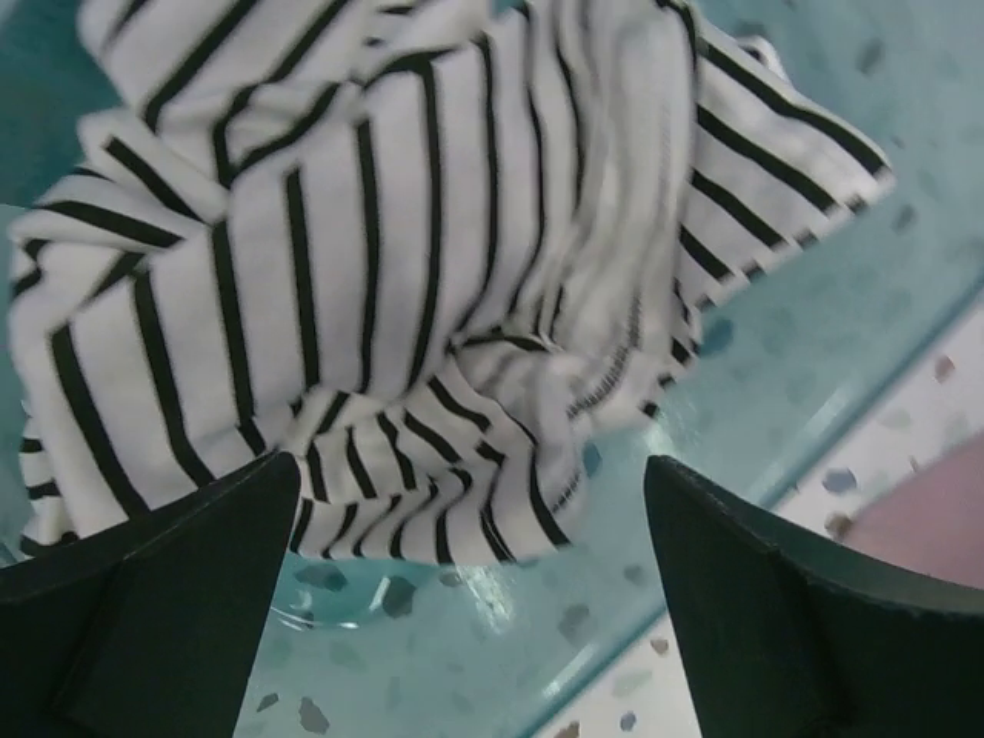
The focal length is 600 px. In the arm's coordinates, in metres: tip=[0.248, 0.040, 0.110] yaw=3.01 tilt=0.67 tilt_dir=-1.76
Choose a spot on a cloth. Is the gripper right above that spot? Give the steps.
Cloth: at (411, 246)
Going straight down, the gripper lands at: (467, 406)
Gap right in the image ≈ -0.017 m
Gap up in the image ≈ 0.055 m
Image right, in the arm's axes = (cos(yaw), sin(yaw)) = (cos(3.01), sin(3.01)) = (-0.991, 0.131)
Image up, in the arm's axes = (-sin(yaw), cos(yaw)) = (-0.131, -0.991)
Move = gap right × image right + gap up × image up = -0.017 × (-0.991, 0.131) + 0.055 × (-0.131, -0.991) = (0.010, -0.057) m
Goal = tip + move = (0.248, 0.040) + (0.010, -0.057) = (0.258, -0.017) m
Distance to move = √(0.010² + (-0.057)²) = 0.058 m
Lined up (within 0.02 m)? 0.058 ≥ 0.02, so no
